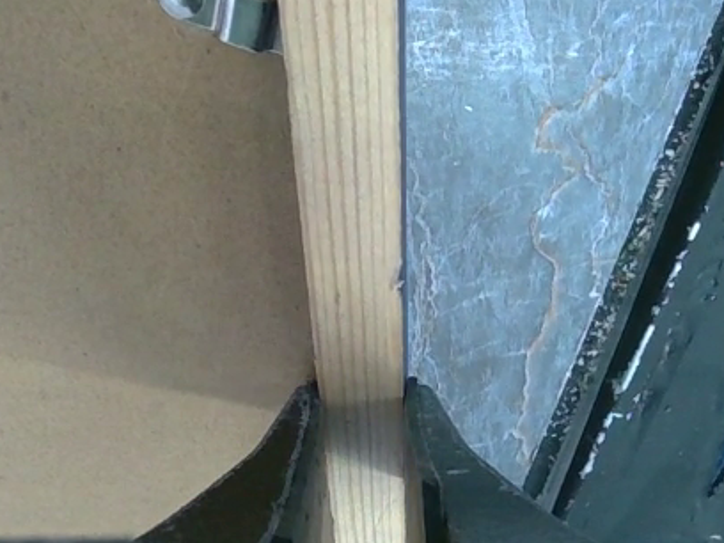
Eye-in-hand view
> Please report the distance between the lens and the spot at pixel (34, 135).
Approx. 18.3 cm.
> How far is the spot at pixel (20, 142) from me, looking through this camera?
Approx. 18.3 cm.
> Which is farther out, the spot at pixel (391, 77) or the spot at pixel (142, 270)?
The spot at pixel (142, 270).
